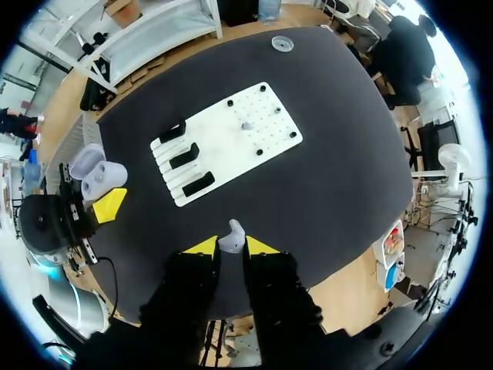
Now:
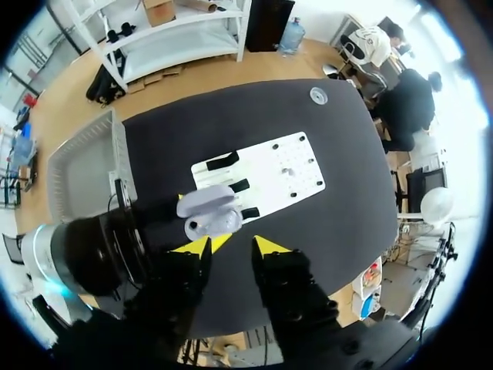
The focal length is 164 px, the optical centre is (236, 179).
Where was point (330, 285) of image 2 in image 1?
[330, 260]
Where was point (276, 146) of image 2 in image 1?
[231, 102]
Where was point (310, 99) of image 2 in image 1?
[272, 49]
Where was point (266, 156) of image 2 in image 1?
[221, 116]
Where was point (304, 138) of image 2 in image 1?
[266, 87]
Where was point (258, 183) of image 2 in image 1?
[215, 145]
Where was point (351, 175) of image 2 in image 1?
[338, 123]
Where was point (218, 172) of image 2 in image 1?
[174, 143]
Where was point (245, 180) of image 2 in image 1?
[194, 145]
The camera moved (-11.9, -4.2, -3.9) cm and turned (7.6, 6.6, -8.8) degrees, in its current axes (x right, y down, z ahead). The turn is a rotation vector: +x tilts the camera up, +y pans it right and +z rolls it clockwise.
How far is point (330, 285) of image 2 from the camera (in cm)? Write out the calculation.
Same point in image 1: (330, 260)
Lens distortion: too large to triangulate
Depth by eye ≈ 34.9 cm
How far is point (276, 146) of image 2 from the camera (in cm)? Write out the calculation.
Same point in image 1: (231, 102)
Lens distortion: too large to triangulate
Depth by eye ≈ 36.5 cm
